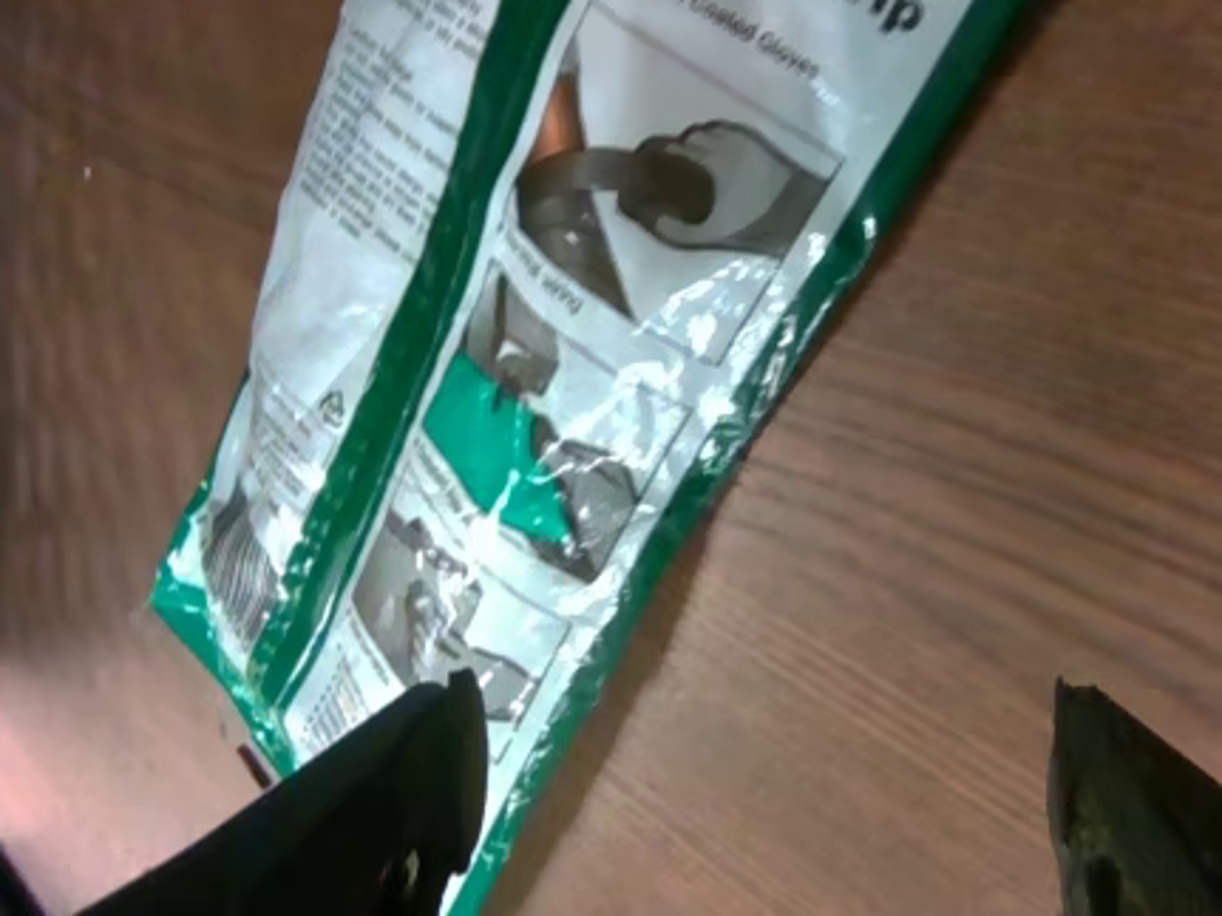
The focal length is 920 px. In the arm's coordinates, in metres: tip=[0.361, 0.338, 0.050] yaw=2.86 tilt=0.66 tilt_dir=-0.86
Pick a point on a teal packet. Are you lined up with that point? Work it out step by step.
Teal packet: at (653, 77)
Going straight down, the gripper lands at: (949, 600)
Error right in the image ≈ -0.043 m
Error up in the image ≈ 0.080 m
Image right, in the arm's axes = (cos(yaw), sin(yaw)) = (cos(2.86), sin(2.86)) = (-0.961, 0.278)
Image up, in the arm's axes = (-sin(yaw), cos(yaw)) = (-0.278, -0.961)
Move = error right × image right + error up × image up = -0.043 × (-0.961, 0.278) + 0.080 × (-0.278, -0.961) = (0.019, -0.089) m
Target = tip + move = (0.361, 0.338) + (0.019, -0.089) = (0.380, 0.249) m
Distance to move = √(0.019² + (-0.089)²) = 0.091 m
Lined up (within 0.02 m)? 0.091 ≥ 0.02, so no
